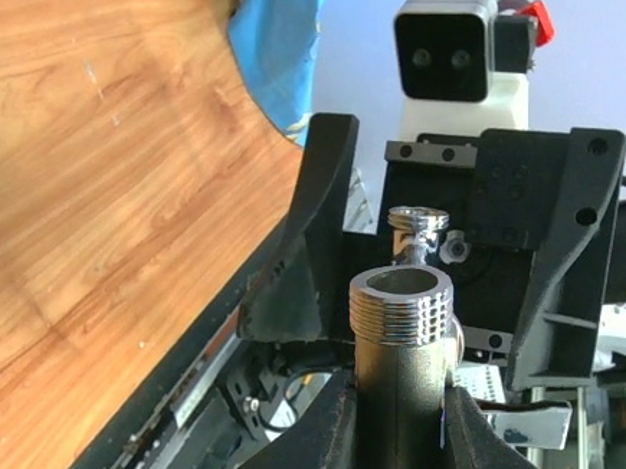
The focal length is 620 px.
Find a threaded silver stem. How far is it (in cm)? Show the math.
Pixel: (402, 295)
Edges: (350, 306), (452, 306)
Size in the image = 452 - 350 = 102 px
Actual size ≈ 1.9 cm
Distance from the camera = focal length * actual size / size in the image = 620 * 1.9 / 102 = 11.5 cm
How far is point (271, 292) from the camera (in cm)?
21.7
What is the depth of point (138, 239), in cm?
41.3
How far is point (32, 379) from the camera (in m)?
0.327
